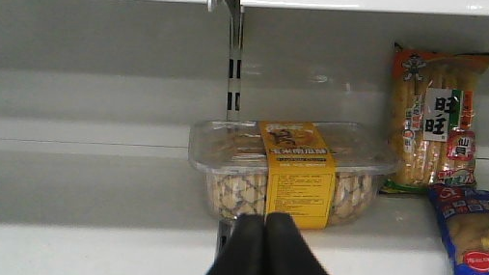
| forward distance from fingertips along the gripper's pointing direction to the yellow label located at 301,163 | 358 mm. |
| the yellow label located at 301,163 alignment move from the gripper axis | 41 mm to the right, then 145 mm down. |
